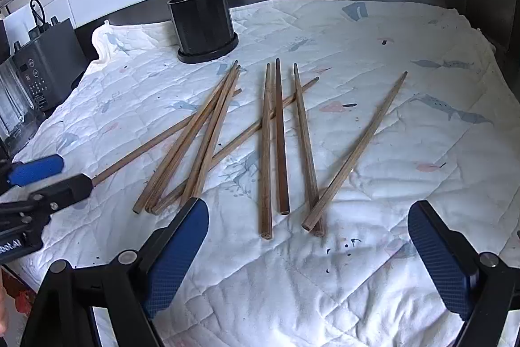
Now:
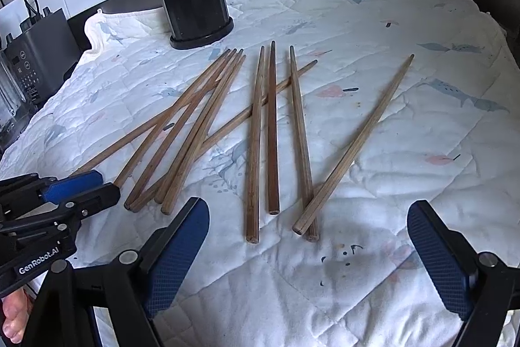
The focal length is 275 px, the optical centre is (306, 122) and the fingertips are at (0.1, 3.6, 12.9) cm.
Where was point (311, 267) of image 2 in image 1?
[318, 258]
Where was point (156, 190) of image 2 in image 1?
[178, 195]
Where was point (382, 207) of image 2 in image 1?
[378, 208]
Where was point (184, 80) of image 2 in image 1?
[194, 94]
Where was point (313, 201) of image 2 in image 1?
[319, 203]
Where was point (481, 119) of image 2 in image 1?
[467, 131]
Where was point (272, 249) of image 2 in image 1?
[284, 244]
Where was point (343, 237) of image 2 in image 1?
[345, 232]
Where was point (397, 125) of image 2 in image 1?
[391, 137]
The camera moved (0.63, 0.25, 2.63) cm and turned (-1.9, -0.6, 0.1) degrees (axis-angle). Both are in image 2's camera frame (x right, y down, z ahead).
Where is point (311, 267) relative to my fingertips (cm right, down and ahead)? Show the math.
Match in image 1: (318, 258)
Lens distortion: noticeable, but triangulation still works here
Corrected for the turn = (318, 258) rotated by (1.9, 0.6, -0.1) degrees = (321, 247)
Disparity in y = 247 − 267 = -20 px
Pixels from centre = 247 − 122 = 125 px
Depth = (focal length × move down − pixels from centre × move ahead) ÷ disparity = (275 × 0.25 − 125 × 2.63) ÷ (-20) = (68.75 − 328.75) ÷ (-20) = -260 ÷ (-20) = 13.0 cm
Right of the camera ≈ 0.3 cm
Down from the camera ≈ 7.5 cm
From the fingertips = (right, down, depth) − fingertips = (0.3, 7.5, 13.0) − (0.1, 3.6, 12.9) = (0.2, 3.9, 0.1) cm
Between the fingers? no
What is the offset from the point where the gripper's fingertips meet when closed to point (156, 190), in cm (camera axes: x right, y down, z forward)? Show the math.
Match in image 1: (178, 195)
Lens distortion: too large to triangulate
Estimated depth ≈ 16.8 cm
Right of the camera ≈ -10.5 cm
Down from the camera ≈ 4.7 cm
From the fingertips = (right, down, depth) − fingertips = (-10.5, 4.7, 16.8) − (0.1, 3.6, 12.9) = (-10.6, 1.1, 3.9) cm
Between the fingers? no
